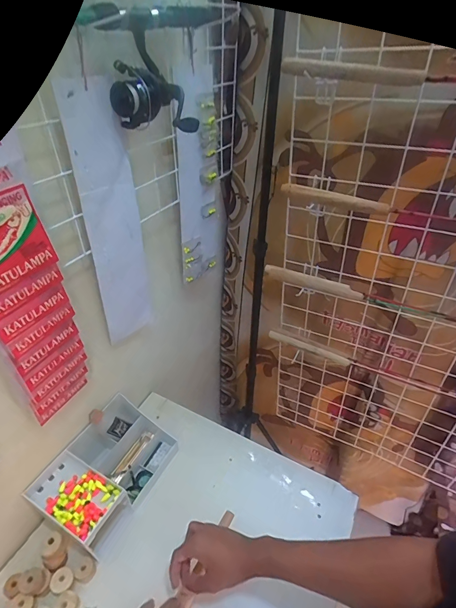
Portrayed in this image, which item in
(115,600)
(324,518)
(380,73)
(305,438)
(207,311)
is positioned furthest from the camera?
(305,438)

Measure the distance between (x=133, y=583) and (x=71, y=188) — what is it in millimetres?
627

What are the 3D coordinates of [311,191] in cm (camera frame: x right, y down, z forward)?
(13.6, -18.3, 55.9)

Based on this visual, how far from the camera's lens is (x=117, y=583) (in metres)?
0.559

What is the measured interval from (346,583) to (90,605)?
406mm

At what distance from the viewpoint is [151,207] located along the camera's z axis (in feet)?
2.038

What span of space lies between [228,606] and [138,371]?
470mm

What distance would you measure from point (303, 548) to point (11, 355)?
44.5 cm

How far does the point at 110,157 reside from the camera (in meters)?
0.478

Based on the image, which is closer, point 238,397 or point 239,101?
point 239,101

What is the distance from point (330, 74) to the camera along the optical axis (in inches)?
18.81

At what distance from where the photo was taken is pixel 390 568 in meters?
0.361

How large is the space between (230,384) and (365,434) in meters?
0.486

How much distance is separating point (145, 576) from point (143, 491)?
0.129m

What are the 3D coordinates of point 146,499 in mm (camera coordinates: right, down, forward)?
(-154, 369, 649)

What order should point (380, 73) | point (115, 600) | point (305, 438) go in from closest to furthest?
point (380, 73) < point (115, 600) < point (305, 438)

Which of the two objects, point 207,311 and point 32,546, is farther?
point 207,311

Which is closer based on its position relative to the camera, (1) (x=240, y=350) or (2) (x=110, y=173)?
(2) (x=110, y=173)

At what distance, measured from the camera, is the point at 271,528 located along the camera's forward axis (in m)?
0.646

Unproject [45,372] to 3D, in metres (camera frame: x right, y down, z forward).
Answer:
(-0.265, 0.099, 0.496)

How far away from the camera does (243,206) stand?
835 millimetres

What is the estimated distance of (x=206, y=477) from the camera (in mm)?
696

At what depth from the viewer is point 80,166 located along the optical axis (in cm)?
45.2
